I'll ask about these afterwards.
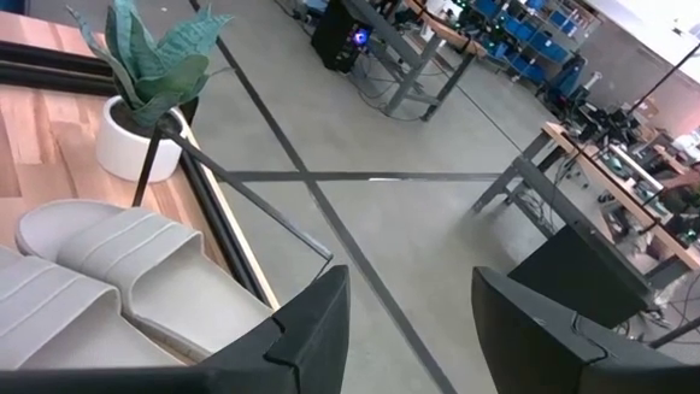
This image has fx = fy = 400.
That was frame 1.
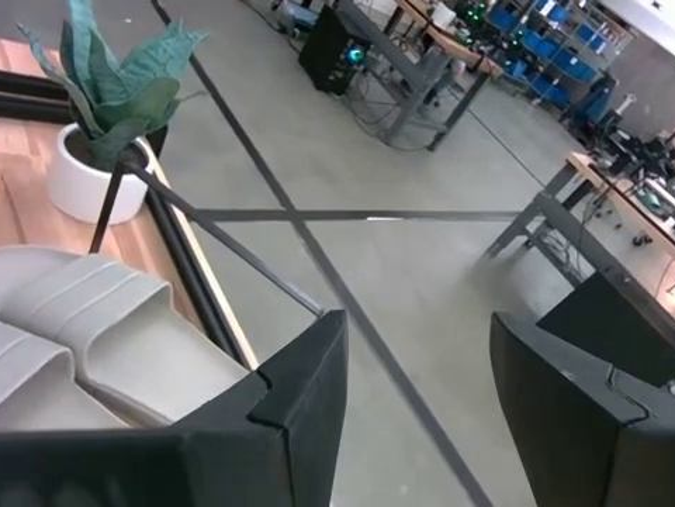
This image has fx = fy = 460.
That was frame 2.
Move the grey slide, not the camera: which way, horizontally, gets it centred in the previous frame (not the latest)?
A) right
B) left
A

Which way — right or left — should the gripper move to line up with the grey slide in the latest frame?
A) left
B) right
A

